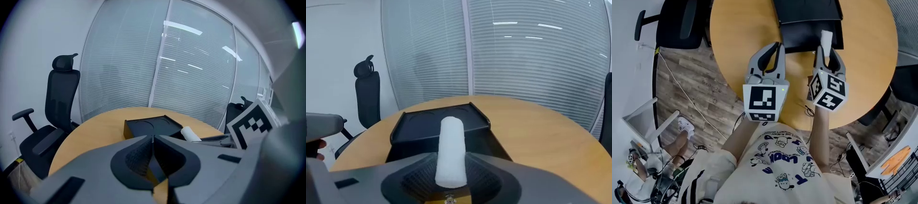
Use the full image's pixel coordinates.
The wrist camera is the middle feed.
The cylinder located at (x=451, y=152) width? Reply in plain English.
The cylinder located at (x=451, y=152): about 33 millimetres.
between the box located at (x=437, y=126) and the cylinder located at (x=451, y=152) which is further from camera
Reply in plain English.
The box is deeper.
Estimate how far the box located at (x=437, y=126) lies from the cylinder located at (x=451, y=152) in the physical scene. Reply in plain English.
Best guess: 127 millimetres.
